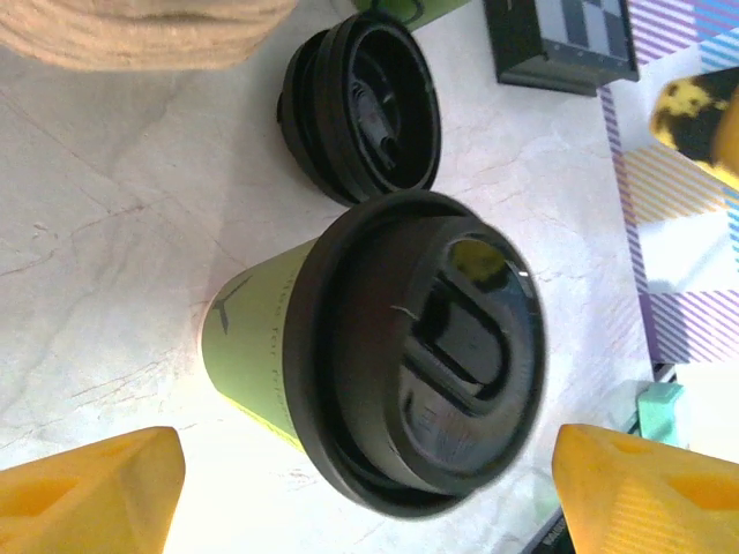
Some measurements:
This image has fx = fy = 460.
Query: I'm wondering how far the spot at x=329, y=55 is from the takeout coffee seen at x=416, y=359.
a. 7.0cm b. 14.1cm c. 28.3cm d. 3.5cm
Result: b
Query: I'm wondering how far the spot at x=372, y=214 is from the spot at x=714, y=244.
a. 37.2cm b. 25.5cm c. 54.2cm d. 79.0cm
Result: c
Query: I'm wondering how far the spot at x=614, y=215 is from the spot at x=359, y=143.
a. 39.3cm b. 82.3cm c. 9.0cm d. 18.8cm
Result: a
